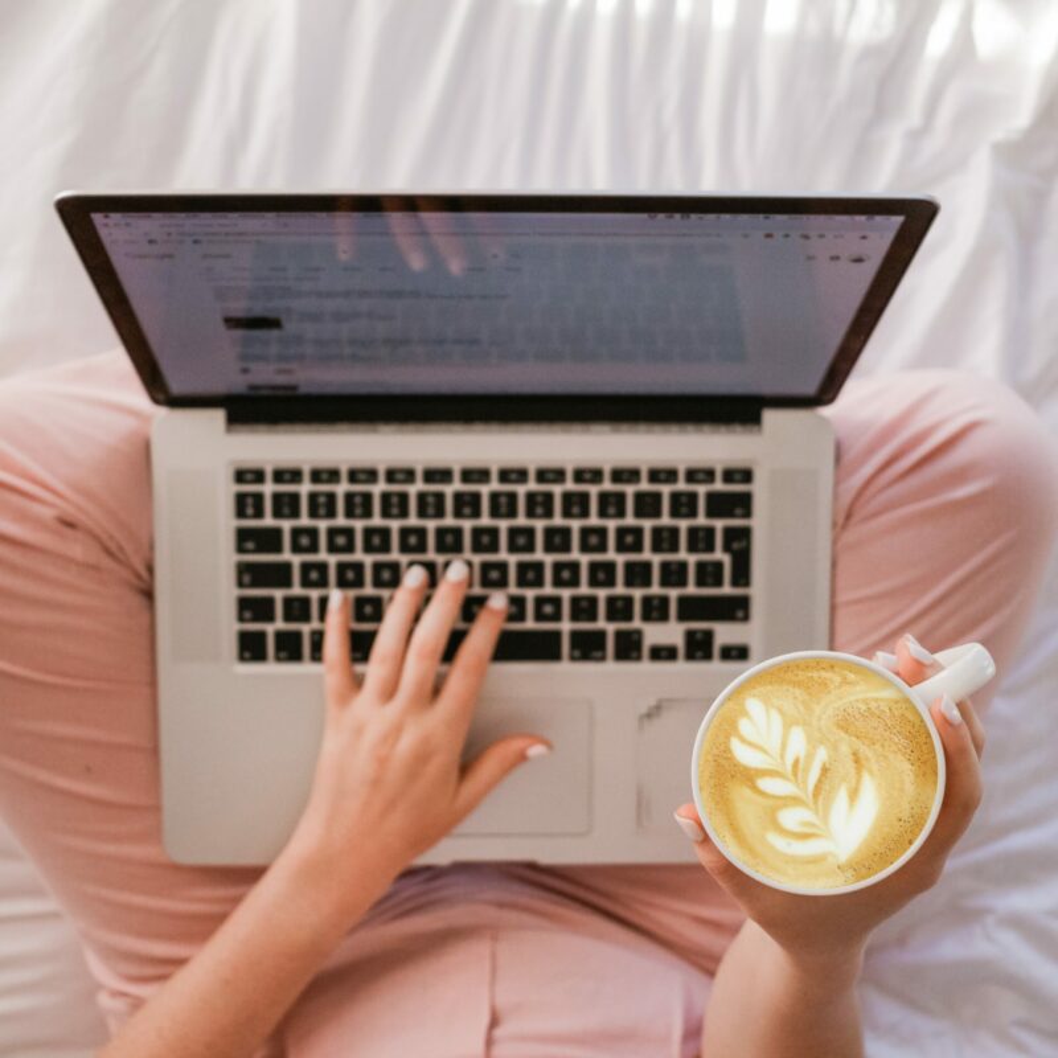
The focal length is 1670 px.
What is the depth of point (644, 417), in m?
0.85
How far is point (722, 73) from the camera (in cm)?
94.2
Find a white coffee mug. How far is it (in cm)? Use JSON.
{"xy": [947, 680], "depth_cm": 66.4}
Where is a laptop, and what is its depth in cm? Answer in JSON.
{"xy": [493, 464], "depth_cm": 84.6}
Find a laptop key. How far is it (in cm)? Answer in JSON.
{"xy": [712, 607], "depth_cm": 85.4}
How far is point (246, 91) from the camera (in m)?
0.94
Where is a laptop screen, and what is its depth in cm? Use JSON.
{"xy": [491, 298], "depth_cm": 79.4}
